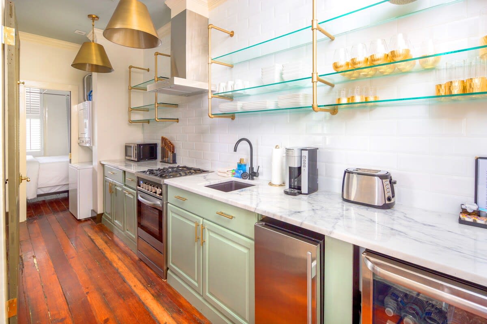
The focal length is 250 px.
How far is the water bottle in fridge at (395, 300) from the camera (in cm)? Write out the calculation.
Endpoints: (400, 290), (387, 315)
True span ≈ 11.5 cm
Apparent span = √((400 − 387)² + (315 − 290)²) = 28 px
Distance from the camera = focal length × true span ÷ apparent span = 250 × 11.5 ÷ 28 = 102.7 cm
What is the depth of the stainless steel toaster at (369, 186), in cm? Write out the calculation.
Endpoints: (341, 188), (394, 188)
True span ≈ 30.2 cm
Apparent span = 394 − 341 = 53 px
Distance from the camera = focal length × true span ÷ apparent span = 250 × 30.2 ÷ 53 = 142.5 cm
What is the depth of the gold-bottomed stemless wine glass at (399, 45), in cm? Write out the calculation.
Endpoints: (400, 33), (400, 60)
True span ≈ 14.9 cm
Apparent span = 60 − 33 = 27 px
Distance from the camera = focal length × true span ÷ apparent span = 250 × 14.9 ÷ 27 = 138.0 cm
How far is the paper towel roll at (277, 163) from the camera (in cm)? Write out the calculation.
Endpoints: (277, 144), (277, 186)
True span ≈ 33.4 cm
Apparent span = 186 − 144 = 42 px
Distance from the camera = focal length × true span ÷ apparent span = 250 × 33.4 ÷ 42 = 198.8 cm
